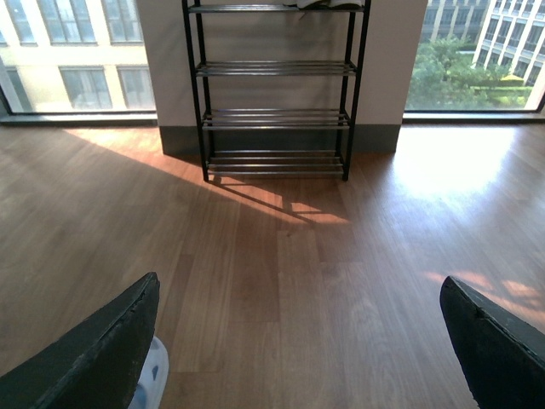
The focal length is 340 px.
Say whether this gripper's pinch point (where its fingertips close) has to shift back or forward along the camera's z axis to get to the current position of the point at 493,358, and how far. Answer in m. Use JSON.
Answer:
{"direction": "back", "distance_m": 0.022}

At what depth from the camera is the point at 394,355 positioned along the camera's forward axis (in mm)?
634

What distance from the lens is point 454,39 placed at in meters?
1.562

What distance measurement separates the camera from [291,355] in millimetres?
636

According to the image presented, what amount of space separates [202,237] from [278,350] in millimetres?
401

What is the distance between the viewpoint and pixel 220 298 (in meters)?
0.750

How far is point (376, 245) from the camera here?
905 mm

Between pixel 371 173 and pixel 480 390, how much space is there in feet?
4.110

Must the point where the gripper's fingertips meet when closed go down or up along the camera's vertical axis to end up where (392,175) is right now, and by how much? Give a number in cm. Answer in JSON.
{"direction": "up", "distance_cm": 14.4}

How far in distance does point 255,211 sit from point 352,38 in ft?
2.323

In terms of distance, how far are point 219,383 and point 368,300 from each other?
1.169 feet

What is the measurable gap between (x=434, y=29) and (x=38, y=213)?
175.7 cm

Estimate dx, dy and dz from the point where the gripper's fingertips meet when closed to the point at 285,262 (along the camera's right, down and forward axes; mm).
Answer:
(24, 112, 745)

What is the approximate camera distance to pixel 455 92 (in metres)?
1.684

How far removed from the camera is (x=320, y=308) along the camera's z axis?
0.727m

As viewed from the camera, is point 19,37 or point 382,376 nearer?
point 382,376

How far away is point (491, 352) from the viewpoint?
0.078 metres

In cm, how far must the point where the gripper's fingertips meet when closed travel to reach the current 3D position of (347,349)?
61.3

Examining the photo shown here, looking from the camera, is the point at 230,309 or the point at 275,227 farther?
the point at 275,227

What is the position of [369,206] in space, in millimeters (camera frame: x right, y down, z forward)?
(305, -6, 1072)

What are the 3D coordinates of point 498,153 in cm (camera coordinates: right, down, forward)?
(96.8, -23.5, 144.1)

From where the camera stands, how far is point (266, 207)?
106.8 centimetres

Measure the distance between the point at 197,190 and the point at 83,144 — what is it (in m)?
0.714

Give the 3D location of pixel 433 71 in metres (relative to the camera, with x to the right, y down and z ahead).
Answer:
(0.778, -0.667, 1.633)

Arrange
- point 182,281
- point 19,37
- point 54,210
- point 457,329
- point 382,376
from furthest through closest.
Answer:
point 19,37 > point 54,210 > point 182,281 > point 382,376 > point 457,329

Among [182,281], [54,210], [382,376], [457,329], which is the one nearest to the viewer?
[457,329]

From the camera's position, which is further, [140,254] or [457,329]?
[140,254]
